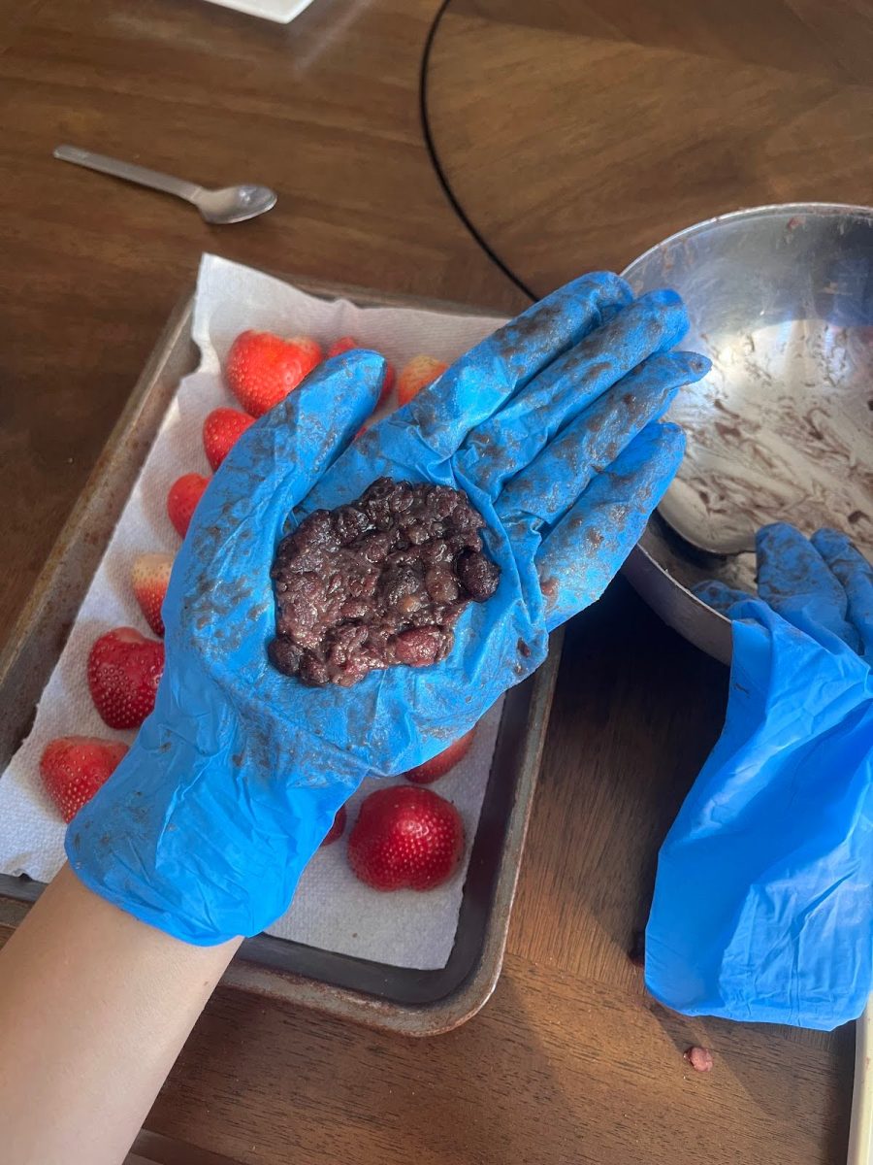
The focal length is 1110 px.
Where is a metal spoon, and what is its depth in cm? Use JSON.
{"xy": [187, 190], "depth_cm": 55.2}
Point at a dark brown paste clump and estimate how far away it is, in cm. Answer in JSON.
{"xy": [377, 582], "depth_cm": 36.2}
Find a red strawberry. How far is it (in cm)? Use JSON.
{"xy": [405, 839], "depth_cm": 38.9}
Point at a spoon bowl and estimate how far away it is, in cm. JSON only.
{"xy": [234, 203], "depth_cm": 54.4}
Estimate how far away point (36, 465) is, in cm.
48.6
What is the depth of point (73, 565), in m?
0.433
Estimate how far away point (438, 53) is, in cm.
58.8
